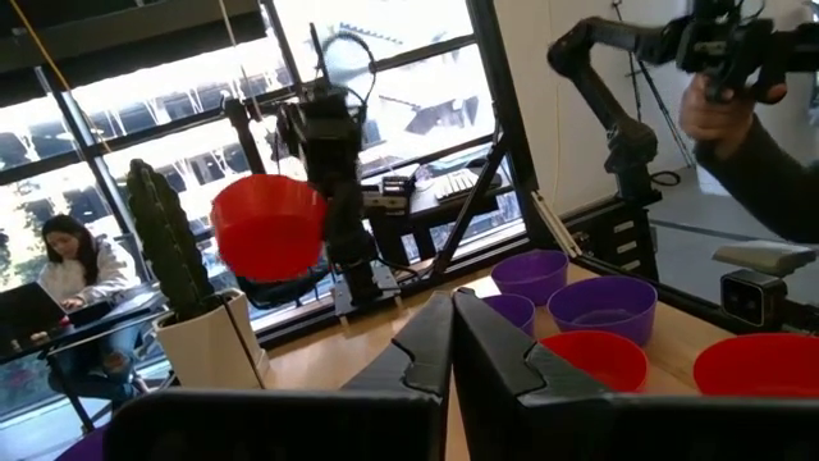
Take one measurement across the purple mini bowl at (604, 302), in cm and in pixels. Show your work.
True size ~ 11.9 cm
Opposite edges: (552, 296), (654, 314)
Size in pixels = sqrt((654 - 552)**2 + (314 - 296)**2) = 104 px
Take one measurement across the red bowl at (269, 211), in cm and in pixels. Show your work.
True size ~ 10.7 cm
Opposite edges: (264, 281), (270, 176)
Size in pixels = sqrt((270 - 264)**2 + (281 - 176)**2) = 105 px
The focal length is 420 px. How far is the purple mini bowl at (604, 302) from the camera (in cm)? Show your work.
Depth = focal length * true size / size in pixels = 420 * 11.9 / 104 = 48.1 cm
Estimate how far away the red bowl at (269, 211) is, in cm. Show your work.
Depth = focal length * true size / size in pixels = 420 * 10.7 / 105 = 42.8 cm
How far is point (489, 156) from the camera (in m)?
0.798
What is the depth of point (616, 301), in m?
0.519
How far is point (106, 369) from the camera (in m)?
1.879
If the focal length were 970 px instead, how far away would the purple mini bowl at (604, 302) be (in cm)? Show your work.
Depth = focal length * true size / size in pixels = 970 * 11.9 / 104 = 111.0 cm
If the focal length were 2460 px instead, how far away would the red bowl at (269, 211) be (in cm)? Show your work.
Depth = focal length * true size / size in pixels = 2460 * 10.7 / 105 = 250.7 cm
